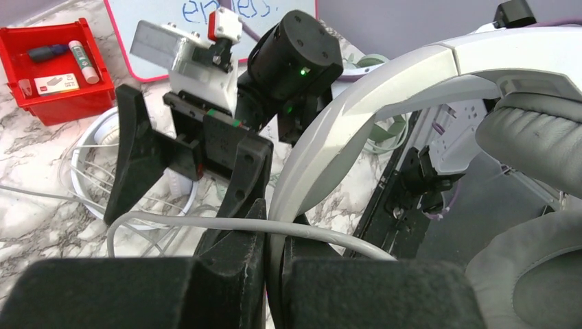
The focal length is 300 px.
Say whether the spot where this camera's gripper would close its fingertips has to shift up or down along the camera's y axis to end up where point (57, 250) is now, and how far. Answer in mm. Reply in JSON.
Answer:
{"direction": "down", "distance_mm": 99}

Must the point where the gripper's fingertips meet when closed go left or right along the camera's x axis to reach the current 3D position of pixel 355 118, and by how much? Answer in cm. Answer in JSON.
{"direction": "right", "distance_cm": 2.6}

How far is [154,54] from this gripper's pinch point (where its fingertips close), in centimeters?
13.0

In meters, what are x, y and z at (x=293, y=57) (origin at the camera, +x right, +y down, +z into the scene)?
(0.000, -0.091, 0.246)

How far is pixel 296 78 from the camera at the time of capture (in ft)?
0.856

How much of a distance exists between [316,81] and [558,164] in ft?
0.693

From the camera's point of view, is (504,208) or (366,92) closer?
(366,92)

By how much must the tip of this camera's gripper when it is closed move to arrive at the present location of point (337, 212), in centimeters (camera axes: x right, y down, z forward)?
(9.5, 7.2, 45.2)

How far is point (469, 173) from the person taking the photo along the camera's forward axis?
2.542 feet

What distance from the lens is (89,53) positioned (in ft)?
1.723

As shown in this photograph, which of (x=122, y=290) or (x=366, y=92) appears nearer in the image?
(x=122, y=290)

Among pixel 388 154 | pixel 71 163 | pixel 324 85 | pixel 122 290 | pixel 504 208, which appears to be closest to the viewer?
pixel 122 290

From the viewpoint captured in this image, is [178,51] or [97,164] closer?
[178,51]

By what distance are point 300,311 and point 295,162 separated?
0.222 feet

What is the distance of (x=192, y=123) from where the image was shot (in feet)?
0.845

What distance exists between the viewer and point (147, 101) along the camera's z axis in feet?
1.792

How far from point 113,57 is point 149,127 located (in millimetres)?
403

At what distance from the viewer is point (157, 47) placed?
7.39 inches

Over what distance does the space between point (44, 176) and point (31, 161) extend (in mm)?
31

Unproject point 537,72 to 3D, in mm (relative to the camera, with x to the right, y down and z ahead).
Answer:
(69, -27, 84)

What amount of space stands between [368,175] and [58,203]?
0.566 m

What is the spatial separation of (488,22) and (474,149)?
0.357 meters

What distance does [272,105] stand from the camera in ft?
0.992

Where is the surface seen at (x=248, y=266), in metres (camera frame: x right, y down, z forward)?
(-0.011, 0.023, 0.068)

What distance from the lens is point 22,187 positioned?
1.415 ft

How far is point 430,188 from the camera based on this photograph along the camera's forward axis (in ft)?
2.016

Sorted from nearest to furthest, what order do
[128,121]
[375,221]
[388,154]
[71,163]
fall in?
1. [128,121]
2. [71,163]
3. [375,221]
4. [388,154]
